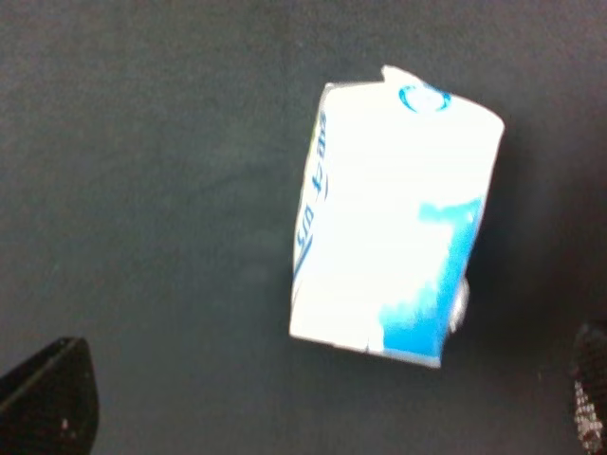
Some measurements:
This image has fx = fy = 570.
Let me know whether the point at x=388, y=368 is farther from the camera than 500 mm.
No.
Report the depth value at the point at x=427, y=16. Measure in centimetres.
The point at x=427, y=16 sits about 23.0 cm away.
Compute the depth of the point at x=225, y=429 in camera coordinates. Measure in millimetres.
Somewhere near 275 mm.
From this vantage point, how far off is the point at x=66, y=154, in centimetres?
The depth is 24.5 cm.
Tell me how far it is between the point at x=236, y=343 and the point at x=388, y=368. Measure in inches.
It's about 2.8 in.
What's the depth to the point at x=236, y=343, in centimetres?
It's about 26.4 cm away.
